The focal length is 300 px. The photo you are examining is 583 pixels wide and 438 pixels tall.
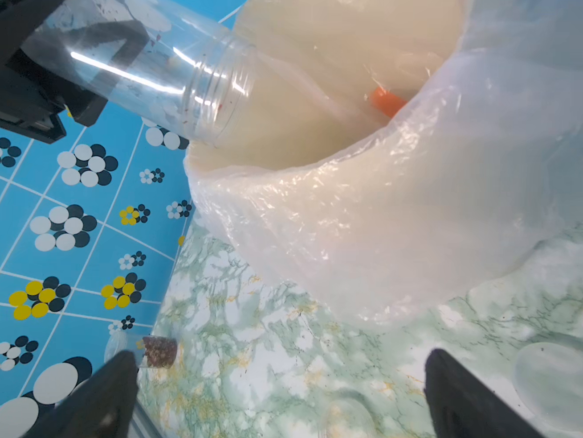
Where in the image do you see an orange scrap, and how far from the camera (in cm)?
(389,101), 32.4 cm

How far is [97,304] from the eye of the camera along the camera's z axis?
69.5 centimetres

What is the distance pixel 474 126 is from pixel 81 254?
79.0 centimetres

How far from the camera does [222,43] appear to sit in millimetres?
172

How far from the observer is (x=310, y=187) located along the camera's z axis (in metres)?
0.131

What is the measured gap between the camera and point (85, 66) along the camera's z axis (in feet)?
0.518

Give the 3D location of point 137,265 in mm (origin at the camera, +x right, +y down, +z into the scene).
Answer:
(-398, 109, 752)

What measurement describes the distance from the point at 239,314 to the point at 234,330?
2.5 cm

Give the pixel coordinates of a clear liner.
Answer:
[499,73]

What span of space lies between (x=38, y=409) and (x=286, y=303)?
0.617 meters

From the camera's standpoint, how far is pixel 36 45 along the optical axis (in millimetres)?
155

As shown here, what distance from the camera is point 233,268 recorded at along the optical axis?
56.4cm

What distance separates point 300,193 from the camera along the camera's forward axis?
0.135m

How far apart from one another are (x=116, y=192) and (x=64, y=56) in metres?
0.628

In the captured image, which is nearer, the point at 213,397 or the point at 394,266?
the point at 394,266

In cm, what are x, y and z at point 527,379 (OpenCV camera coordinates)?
(19.3, 12.2, 26.9)

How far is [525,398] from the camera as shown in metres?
0.268

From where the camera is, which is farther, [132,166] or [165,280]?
[165,280]

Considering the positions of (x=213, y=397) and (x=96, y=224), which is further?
(x=96, y=224)
